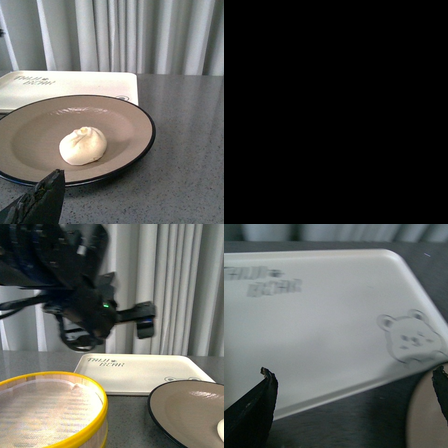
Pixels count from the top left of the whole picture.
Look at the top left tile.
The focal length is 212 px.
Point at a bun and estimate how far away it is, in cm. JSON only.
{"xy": [83, 145], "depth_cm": 24.7}
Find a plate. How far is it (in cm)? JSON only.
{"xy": [22, 142], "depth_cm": 29.1}
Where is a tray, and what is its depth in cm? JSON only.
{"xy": [65, 84], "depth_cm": 58.8}
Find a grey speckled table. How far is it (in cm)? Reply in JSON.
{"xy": [213, 136], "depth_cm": 37.0}
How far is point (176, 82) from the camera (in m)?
0.627
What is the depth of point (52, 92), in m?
0.534
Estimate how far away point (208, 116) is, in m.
0.438
